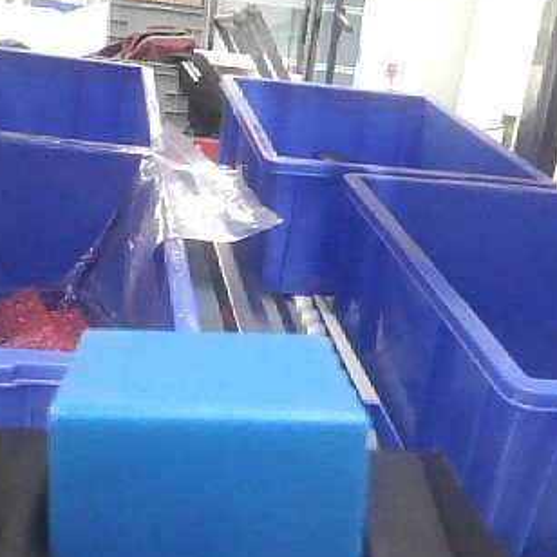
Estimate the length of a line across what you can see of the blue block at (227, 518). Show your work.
True size ≈ 3.3 cm
Endpoints: (48, 514), (363, 522)
Size in pixels = √((363 - 48)² + (522 - 514)²) = 315 px
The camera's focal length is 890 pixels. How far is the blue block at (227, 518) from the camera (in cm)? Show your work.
Distance from the camera = focal length × true size / size in pixels = 890 × 3.3 / 315 = 9.3 cm
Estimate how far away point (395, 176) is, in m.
1.020
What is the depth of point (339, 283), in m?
1.065
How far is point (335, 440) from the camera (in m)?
0.090
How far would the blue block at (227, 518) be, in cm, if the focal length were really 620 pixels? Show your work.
Distance from the camera = focal length × true size / size in pixels = 620 × 3.3 / 315 = 6.5 cm
